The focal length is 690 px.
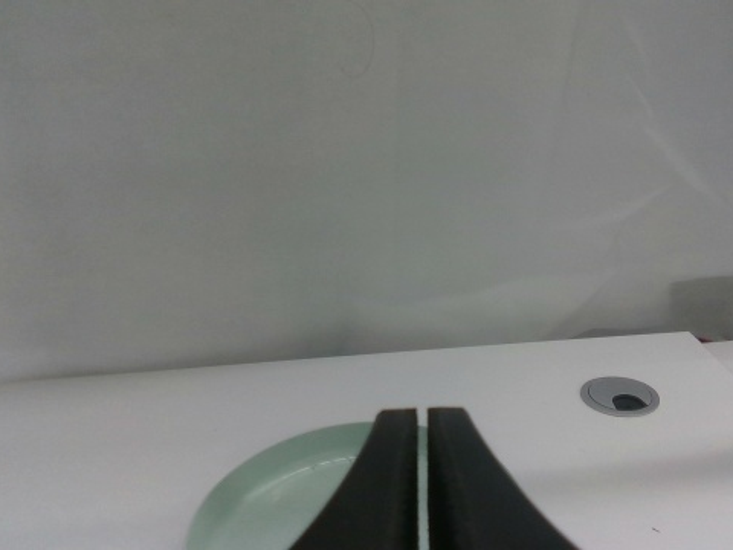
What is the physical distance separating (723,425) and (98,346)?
0.499m

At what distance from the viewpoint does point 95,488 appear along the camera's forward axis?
17.80 inches

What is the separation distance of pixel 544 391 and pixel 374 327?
6.54 inches

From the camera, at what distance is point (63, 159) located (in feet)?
1.793

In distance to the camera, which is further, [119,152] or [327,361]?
[327,361]

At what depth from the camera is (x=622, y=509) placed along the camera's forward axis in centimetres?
40.2

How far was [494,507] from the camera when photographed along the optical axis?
0.270 ft

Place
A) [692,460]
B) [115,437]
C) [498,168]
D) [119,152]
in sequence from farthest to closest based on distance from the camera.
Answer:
[498,168] → [119,152] → [115,437] → [692,460]

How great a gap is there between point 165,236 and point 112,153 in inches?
3.00

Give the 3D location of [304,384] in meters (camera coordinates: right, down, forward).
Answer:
(-0.051, 0.090, 0.568)

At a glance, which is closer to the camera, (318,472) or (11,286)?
(318,472)

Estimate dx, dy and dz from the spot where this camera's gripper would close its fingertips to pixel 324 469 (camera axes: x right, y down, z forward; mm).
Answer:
(-39, 94, 332)

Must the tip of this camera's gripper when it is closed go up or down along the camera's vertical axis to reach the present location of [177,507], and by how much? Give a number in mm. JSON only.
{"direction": "down", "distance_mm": 110}

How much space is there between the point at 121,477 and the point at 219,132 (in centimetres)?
26.6

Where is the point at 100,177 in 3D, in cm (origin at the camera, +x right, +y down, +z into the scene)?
(-21.0, -7.6, 55.4)

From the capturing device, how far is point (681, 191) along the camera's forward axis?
632 mm

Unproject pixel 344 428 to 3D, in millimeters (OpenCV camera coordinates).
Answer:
(-15, 102, 459)

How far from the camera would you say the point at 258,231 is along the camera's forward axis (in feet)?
1.919

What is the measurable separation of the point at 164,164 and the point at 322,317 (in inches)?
7.33

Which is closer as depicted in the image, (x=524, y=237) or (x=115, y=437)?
(x=115, y=437)

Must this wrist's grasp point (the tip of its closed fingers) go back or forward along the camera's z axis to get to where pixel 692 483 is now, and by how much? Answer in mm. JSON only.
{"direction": "forward", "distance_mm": 303}

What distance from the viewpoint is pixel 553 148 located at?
0.597 metres

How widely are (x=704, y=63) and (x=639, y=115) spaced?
70 millimetres

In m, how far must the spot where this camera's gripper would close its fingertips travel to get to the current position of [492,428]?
0.388

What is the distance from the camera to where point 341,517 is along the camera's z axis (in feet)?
0.267

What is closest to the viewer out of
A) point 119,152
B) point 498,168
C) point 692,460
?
point 692,460

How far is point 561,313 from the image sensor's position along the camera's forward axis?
25.74 inches
